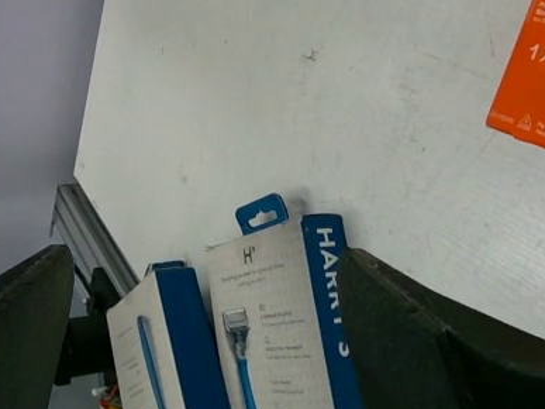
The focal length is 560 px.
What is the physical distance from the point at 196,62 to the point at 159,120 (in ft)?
0.275

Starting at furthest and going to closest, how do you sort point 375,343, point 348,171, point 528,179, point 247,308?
point 247,308
point 348,171
point 528,179
point 375,343

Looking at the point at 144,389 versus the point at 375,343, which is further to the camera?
the point at 144,389

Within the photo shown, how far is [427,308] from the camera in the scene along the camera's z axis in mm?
100

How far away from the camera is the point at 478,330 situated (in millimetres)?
90

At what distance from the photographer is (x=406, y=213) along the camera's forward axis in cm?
31.2

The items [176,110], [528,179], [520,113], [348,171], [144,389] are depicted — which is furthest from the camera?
[176,110]

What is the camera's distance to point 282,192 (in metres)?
0.395

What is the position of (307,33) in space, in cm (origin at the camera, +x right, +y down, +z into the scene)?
(2.3, -11.5, 37.1)

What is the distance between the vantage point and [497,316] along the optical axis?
27.3cm

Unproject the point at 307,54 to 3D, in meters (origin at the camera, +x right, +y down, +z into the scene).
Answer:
(0.023, -0.100, 0.371)

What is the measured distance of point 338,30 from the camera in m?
0.348

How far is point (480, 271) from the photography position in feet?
0.915

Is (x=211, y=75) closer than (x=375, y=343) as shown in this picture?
No

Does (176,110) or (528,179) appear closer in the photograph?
(528,179)

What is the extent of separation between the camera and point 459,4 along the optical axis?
283 millimetres

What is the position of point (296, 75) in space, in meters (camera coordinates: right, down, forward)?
(0.016, -0.088, 0.380)

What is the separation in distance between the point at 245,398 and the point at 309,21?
0.252 metres

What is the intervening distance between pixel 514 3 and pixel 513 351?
0.227m

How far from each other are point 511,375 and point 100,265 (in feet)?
2.110

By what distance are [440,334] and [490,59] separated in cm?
21.8

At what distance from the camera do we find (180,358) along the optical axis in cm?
38.1

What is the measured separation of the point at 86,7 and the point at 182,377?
518 millimetres
